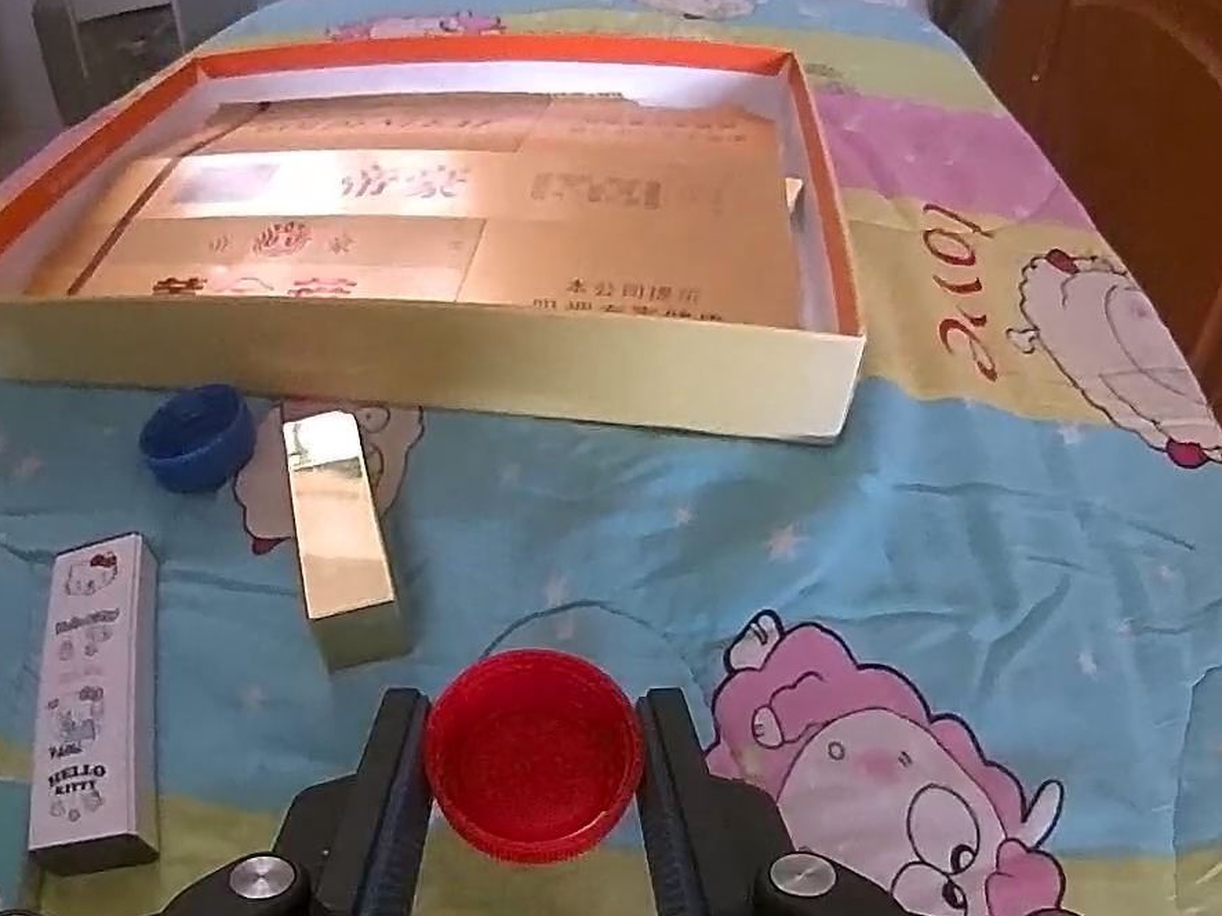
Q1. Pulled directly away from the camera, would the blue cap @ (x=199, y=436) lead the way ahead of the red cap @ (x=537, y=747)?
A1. yes

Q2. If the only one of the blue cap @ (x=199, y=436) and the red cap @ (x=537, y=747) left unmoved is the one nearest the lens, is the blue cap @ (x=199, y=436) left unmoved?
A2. no

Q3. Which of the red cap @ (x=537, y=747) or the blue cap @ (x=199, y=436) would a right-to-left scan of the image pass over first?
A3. the red cap

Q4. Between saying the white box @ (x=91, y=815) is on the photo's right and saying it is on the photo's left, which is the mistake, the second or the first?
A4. the first

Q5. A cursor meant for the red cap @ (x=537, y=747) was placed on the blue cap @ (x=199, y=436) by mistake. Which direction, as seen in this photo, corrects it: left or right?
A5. right

